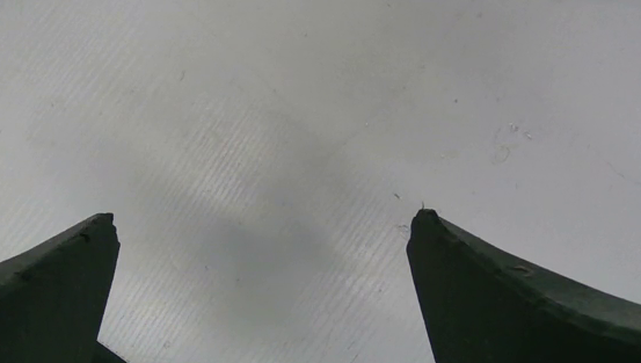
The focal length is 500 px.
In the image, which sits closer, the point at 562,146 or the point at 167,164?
the point at 167,164

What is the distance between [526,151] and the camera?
32.9 centimetres

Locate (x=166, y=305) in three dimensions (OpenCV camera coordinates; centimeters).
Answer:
(-9.7, 7.8, 30.6)

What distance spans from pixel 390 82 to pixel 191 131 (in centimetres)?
12.9

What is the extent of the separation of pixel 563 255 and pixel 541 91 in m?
0.10

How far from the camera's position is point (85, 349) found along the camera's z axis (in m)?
0.12

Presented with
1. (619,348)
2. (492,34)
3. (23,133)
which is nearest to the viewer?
(619,348)

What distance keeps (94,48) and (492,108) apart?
257 mm

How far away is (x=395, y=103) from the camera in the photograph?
32.2 centimetres

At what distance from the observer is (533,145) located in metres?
0.33

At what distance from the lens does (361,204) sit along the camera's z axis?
31.8 centimetres

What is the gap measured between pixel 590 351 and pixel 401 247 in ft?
0.82

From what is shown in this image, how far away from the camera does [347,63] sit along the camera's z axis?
1.049 ft

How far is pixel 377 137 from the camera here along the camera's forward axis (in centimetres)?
32.0

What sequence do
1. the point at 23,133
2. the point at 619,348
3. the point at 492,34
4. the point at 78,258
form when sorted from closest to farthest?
the point at 619,348 → the point at 78,258 → the point at 23,133 → the point at 492,34

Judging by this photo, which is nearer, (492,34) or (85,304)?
(85,304)

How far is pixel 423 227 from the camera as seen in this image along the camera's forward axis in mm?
141

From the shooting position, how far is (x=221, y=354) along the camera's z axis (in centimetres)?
30.9

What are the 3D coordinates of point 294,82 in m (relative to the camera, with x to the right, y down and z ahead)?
(-0.017, -0.063, 0.317)

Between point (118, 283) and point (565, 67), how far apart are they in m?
0.31

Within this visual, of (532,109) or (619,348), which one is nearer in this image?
(619,348)

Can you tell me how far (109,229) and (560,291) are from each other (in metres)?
0.11

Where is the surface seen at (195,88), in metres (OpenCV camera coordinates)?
(-0.080, -0.059, 0.311)
